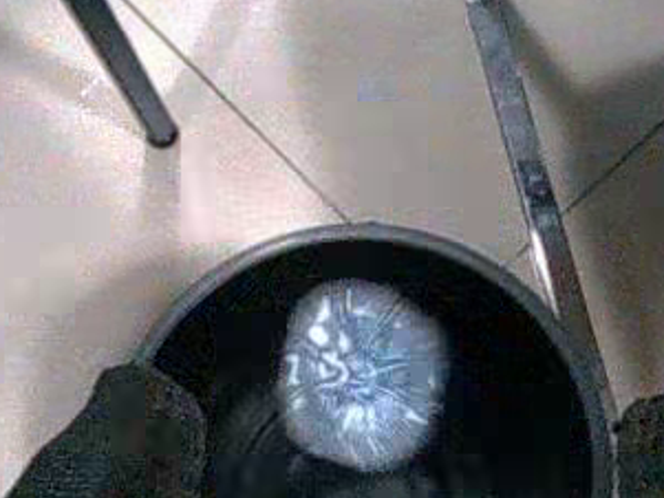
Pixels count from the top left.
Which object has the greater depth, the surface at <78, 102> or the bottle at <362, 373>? surface at <78, 102>
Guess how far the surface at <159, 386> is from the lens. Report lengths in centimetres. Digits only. 9.4
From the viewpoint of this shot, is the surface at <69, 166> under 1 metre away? Yep.
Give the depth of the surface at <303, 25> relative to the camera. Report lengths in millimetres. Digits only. 797
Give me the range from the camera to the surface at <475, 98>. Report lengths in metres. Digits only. 0.765
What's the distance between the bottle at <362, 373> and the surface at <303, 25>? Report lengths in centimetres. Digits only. 37.0
